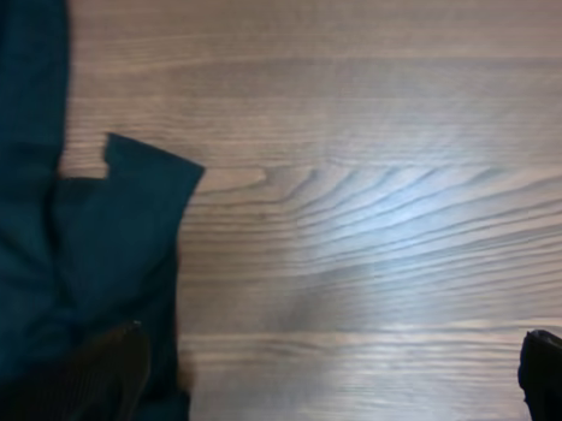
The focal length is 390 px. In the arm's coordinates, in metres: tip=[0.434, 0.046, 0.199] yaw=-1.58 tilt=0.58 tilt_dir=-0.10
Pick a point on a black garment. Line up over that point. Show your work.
Black garment: at (64, 241)
Going straight down, the gripper lands at: (320, 282)
Gap right in the picture ~ -0.176 m
Gap up in the picture ~ 0.028 m
Picture right, in the arm's axes = (cos(yaw), sin(yaw)) = (cos(-1.58), sin(-1.58)) = (-0.009, -1.000)
Picture up, in the arm's axes = (-sin(yaw), cos(yaw)) = (1.000, -0.009)
Move = gap right * picture right + gap up * picture up = -0.176 * (-0.009, -1.000) + 0.028 * (1.000, -0.009) = (0.030, 0.176) m
Target = tip + move = (0.434, 0.046) + (0.030, 0.176) = (0.464, 0.222) m
Length of the move = sqrt(0.030**2 + 0.176**2) = 0.179 m
Lined up before the move (within 0.02 m)? 0.179 >= 0.02, so no
